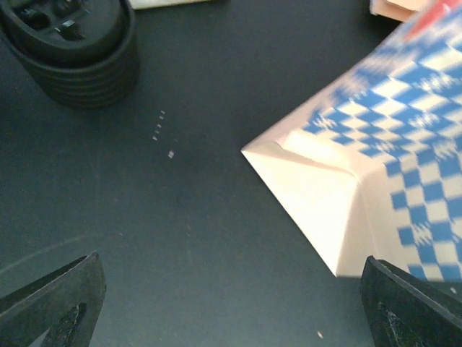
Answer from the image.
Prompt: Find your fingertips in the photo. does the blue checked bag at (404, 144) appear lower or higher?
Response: Higher.

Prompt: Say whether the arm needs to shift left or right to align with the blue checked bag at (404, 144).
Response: Right.

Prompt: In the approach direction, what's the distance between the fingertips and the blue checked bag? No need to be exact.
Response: 4 inches.

